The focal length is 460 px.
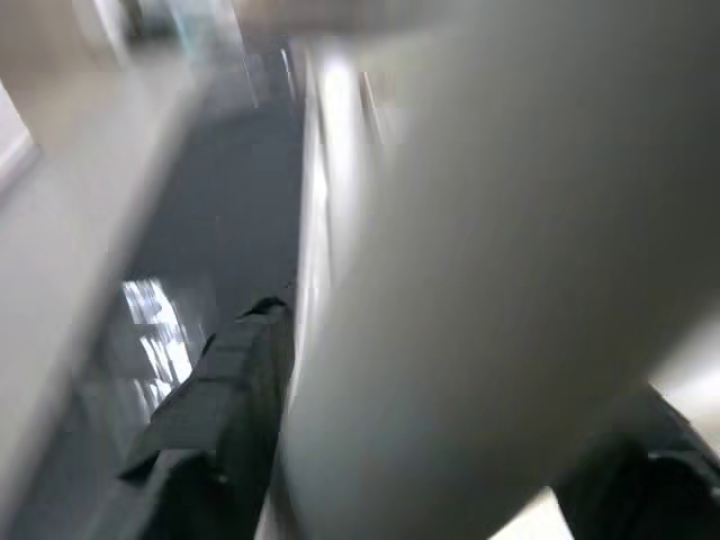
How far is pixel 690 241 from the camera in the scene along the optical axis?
0.258 feet

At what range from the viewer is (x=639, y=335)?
0.102 meters

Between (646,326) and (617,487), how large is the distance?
0.165ft

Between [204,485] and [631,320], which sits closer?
[204,485]

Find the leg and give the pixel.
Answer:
(473, 282)

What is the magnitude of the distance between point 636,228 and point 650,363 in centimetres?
4.8

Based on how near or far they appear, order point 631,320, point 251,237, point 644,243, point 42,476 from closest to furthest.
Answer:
point 644,243 < point 631,320 < point 42,476 < point 251,237

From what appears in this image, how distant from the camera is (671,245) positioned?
0.065 metres

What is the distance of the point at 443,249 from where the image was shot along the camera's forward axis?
0.288 ft

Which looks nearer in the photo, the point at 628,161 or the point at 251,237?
the point at 628,161

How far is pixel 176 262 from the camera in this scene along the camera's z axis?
0.972 feet

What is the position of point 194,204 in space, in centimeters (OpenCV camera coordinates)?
(-12.7, -4.9, 34.7)

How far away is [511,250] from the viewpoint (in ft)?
0.234

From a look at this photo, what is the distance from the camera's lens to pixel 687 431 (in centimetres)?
7.7

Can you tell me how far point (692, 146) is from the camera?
0.224 ft

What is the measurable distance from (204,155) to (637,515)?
1.338 ft

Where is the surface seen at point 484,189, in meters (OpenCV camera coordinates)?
(0.026, -0.017, 0.097)

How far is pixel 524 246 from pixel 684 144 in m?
0.028
